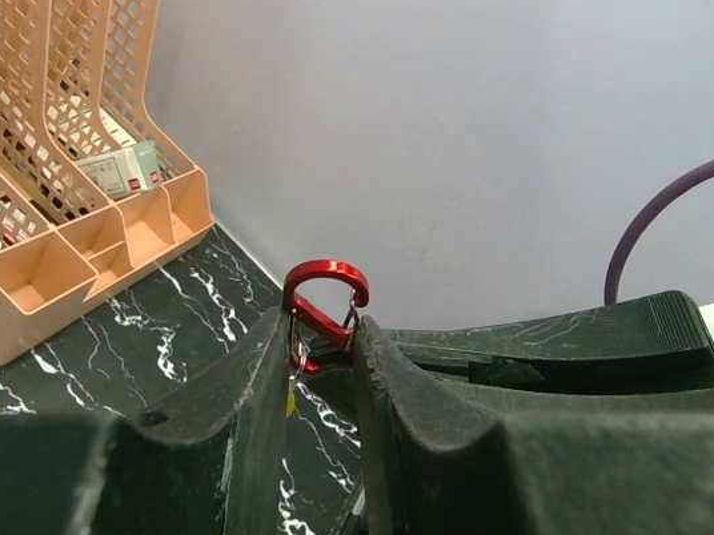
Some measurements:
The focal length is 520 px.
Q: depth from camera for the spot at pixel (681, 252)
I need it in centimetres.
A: 61.6 centimetres.
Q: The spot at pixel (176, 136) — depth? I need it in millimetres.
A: 801 millimetres.
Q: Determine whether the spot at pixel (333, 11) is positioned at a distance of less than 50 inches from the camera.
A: Yes.
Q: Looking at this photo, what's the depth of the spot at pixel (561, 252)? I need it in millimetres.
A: 666 millimetres.
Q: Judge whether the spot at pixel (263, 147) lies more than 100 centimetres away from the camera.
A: No.
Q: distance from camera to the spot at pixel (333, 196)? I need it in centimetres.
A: 74.7 centimetres.
